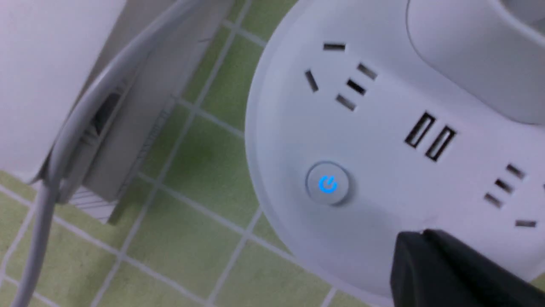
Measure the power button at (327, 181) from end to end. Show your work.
True size ≈ 1.6 cm
Endpoints: (327, 162), (327, 204)
Apparent size = 204 - 162 = 42 px
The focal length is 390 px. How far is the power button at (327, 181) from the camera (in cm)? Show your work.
Depth = focal length * true size / apparent size = 390 * 1.6 / 42 = 14.9 cm
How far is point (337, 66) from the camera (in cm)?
14.4
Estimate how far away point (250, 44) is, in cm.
16.8
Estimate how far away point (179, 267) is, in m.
0.185
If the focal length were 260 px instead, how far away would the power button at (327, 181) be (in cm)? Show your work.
Depth = focal length * true size / apparent size = 260 * 1.6 / 42 = 9.9 cm
